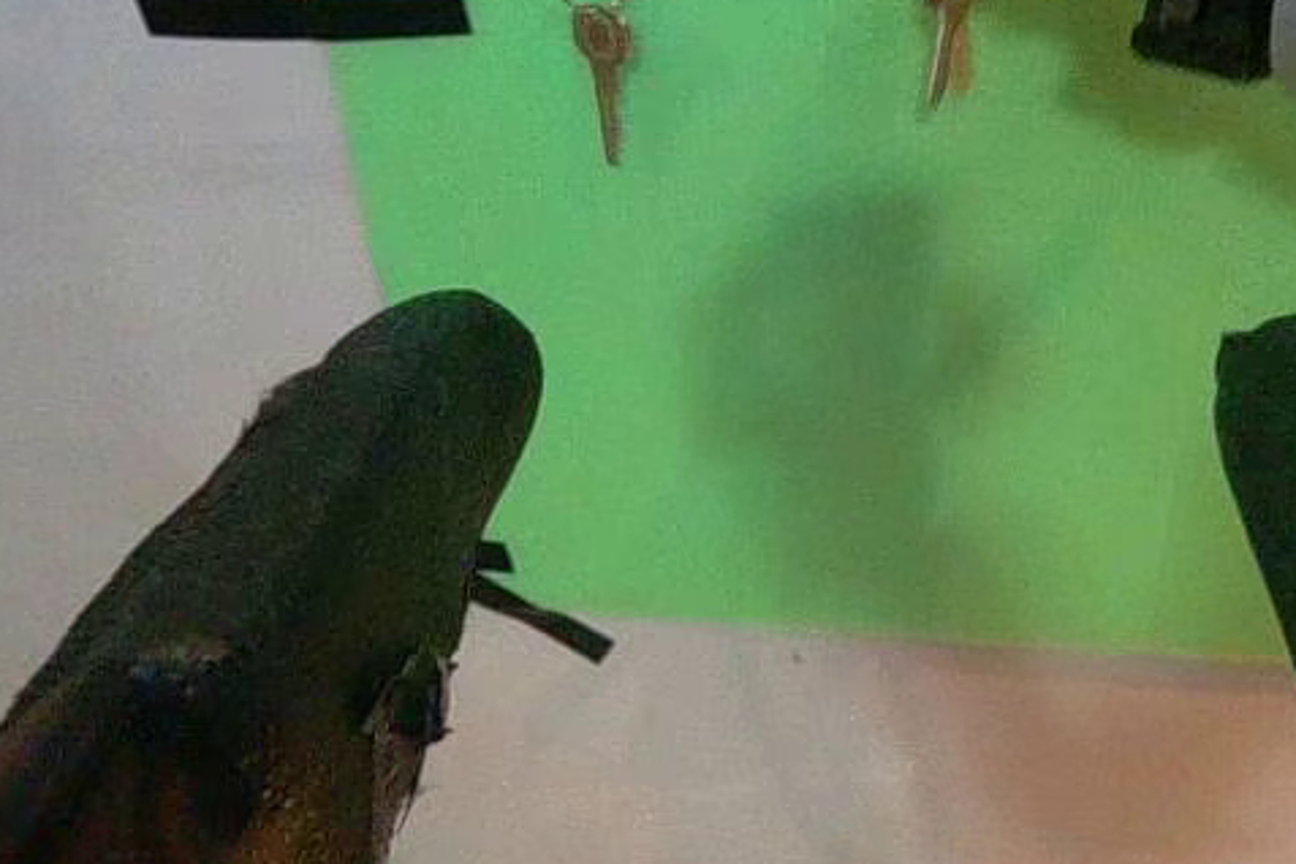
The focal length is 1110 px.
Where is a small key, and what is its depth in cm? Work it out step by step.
Pixel: (596, 25)
Opposite edges: (603, 6), (603, 137)
Apparent span = 137 - 6 = 131 px
Physical span ≈ 4.1 cm
Depth = focal length * physical span / apparent span = 1110 * 4.1 / 131 = 34.7 cm
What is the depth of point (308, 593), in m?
0.063
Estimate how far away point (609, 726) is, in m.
0.480
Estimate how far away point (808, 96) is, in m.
0.338
